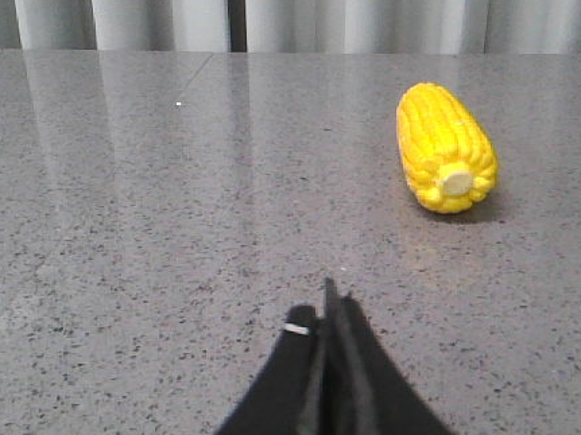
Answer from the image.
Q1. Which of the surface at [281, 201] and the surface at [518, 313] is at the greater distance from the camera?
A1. surface at [281, 201]

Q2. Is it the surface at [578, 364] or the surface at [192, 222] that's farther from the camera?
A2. surface at [192, 222]

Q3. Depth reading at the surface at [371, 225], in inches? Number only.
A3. 14.3

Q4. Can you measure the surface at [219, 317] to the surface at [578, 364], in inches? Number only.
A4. 5.8

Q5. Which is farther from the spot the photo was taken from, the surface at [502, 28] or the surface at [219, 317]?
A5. surface at [502, 28]

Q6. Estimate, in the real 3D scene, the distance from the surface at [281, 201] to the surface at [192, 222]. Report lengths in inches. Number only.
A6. 2.2

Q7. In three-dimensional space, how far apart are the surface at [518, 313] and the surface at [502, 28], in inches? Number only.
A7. 20.5

